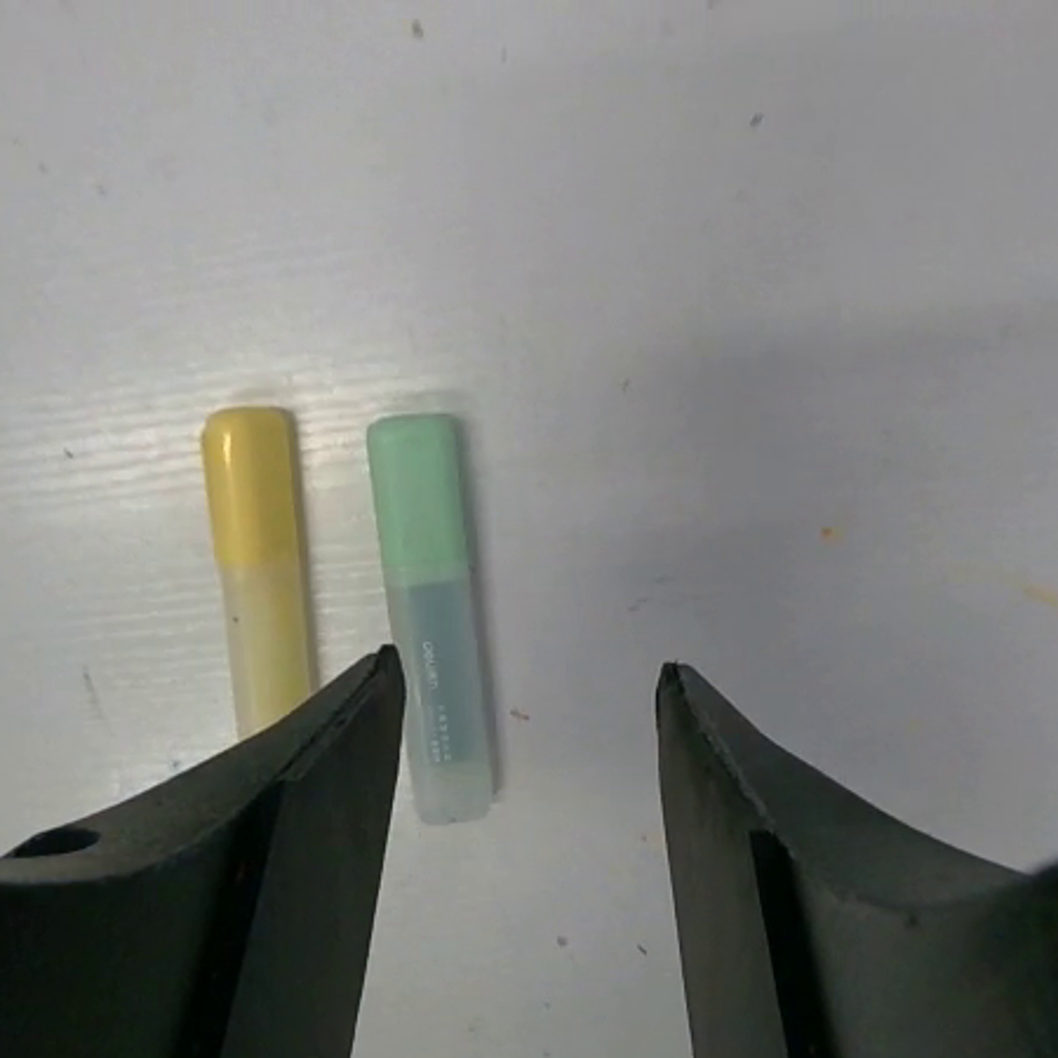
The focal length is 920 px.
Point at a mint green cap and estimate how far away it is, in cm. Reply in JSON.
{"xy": [412, 447], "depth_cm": 25.6}
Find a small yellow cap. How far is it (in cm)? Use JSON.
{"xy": [245, 440], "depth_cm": 24.2}
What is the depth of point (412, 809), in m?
0.279
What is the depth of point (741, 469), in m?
0.269
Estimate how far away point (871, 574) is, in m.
0.276
